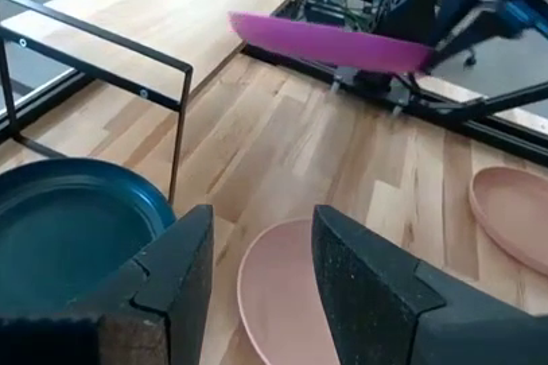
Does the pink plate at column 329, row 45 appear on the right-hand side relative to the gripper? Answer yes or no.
Yes

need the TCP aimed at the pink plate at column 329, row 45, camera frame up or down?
Up

